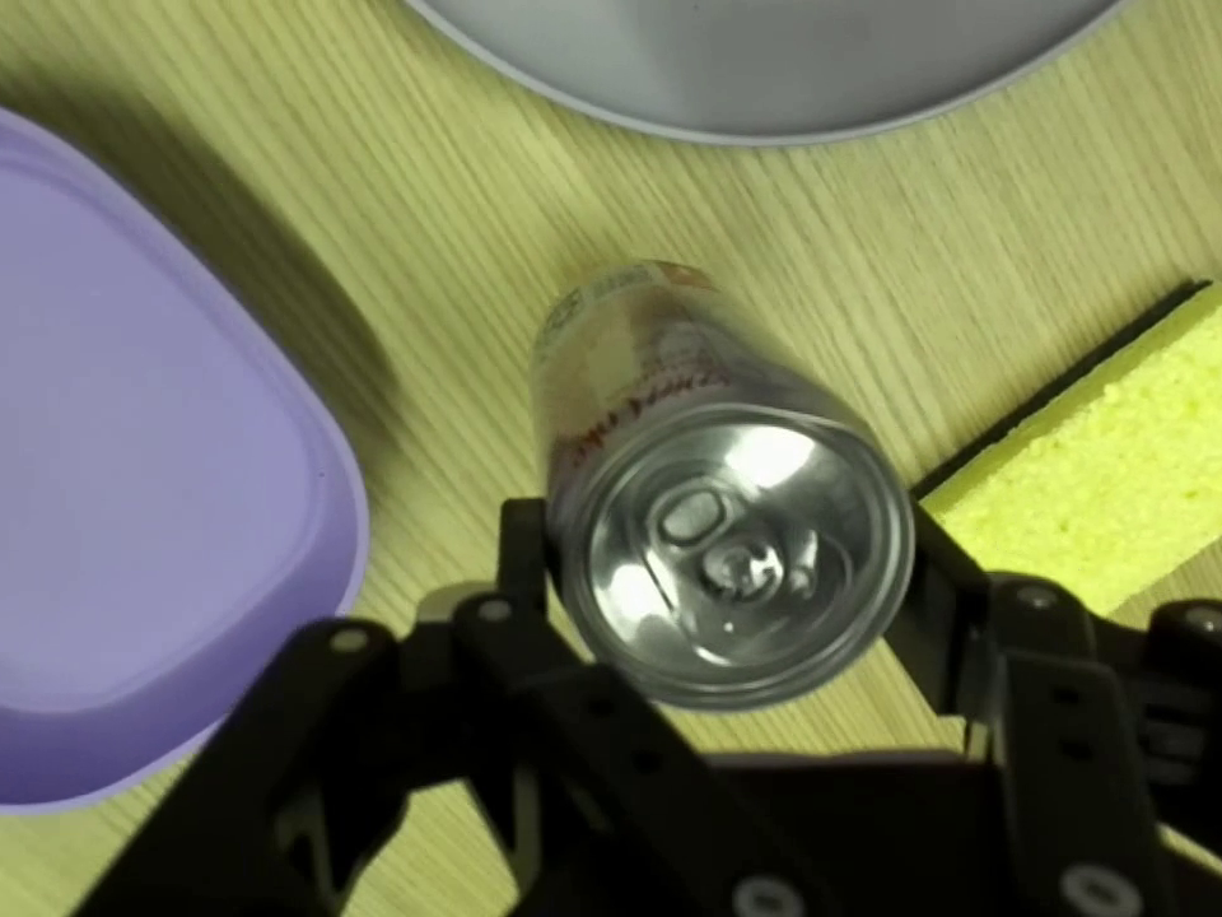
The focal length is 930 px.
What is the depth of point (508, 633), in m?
0.119
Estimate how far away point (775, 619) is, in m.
0.141
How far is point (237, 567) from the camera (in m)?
0.284
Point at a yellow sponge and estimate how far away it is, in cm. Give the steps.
Location: (1127, 460)
Opposite edges: (1064, 372), (1193, 556)
Size in pixels = √((1193 - 1064)² + (556 - 372)²) = 225 px
True size ≈ 7.0 cm
Depth = focal length × true size / size in pixels = 930 × 7.0 / 225 = 28.9 cm
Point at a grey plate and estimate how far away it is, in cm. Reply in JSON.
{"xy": [770, 64], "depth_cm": 23.4}
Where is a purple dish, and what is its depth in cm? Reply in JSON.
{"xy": [8, 420], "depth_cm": 26.1}
